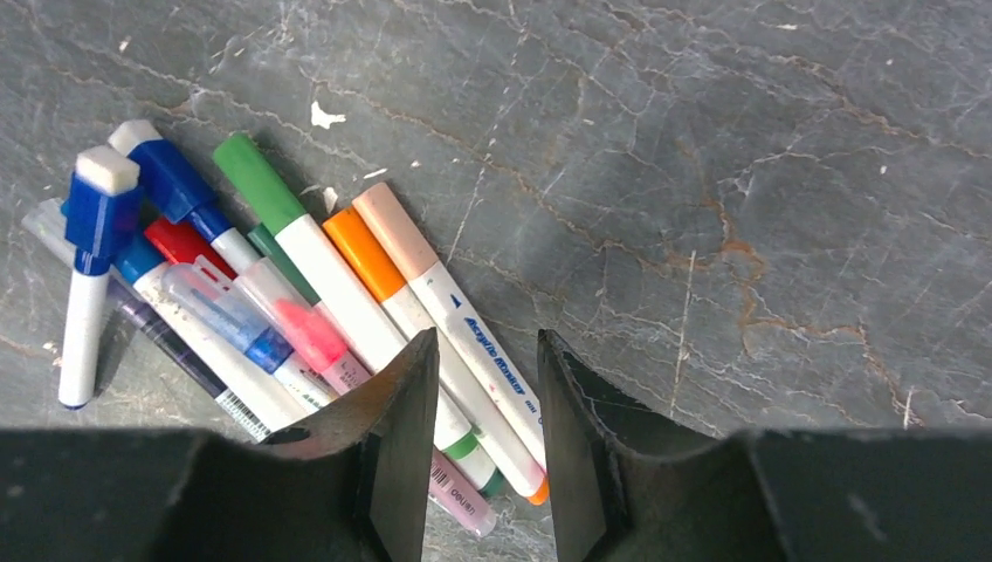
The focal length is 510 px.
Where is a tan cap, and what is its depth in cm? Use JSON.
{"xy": [394, 228], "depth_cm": 15.3}
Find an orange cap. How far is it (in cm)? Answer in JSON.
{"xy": [345, 228], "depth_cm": 15.2}
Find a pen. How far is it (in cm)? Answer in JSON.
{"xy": [104, 192], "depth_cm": 13.7}
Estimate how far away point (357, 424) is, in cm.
7.9
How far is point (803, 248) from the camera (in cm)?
15.5
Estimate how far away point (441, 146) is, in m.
0.15
